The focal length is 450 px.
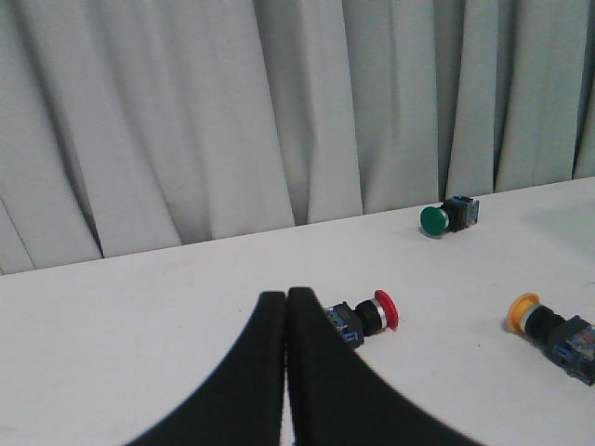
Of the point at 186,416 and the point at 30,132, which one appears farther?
the point at 30,132

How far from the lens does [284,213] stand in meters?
0.641

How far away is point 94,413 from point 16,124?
35.6 centimetres

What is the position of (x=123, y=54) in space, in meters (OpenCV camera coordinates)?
(-0.203, -0.172, 0.533)

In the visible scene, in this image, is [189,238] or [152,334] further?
[189,238]

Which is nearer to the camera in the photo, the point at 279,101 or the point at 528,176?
the point at 279,101

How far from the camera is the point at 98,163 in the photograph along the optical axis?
57.2 centimetres

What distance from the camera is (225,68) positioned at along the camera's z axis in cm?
54.8

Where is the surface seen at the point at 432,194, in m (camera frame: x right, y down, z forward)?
(0.198, -0.012, 0.672)

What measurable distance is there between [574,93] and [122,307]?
0.649 m

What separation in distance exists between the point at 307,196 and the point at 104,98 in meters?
0.288

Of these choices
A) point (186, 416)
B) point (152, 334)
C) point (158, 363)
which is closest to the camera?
point (186, 416)

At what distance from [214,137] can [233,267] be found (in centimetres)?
16.6

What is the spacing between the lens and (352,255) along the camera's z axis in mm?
572

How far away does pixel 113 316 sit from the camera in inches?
19.88

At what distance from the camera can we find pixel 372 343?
1.379ft

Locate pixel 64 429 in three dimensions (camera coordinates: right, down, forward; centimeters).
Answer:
(-18.5, 18.0, 36.4)

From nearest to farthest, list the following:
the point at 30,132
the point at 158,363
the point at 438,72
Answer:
the point at 158,363
the point at 30,132
the point at 438,72

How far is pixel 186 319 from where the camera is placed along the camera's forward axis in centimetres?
48.5

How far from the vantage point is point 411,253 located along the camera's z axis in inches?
22.15

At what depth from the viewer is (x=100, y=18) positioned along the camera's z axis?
1.685 ft

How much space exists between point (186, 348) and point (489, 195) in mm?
494

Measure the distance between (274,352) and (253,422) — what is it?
0.069 feet
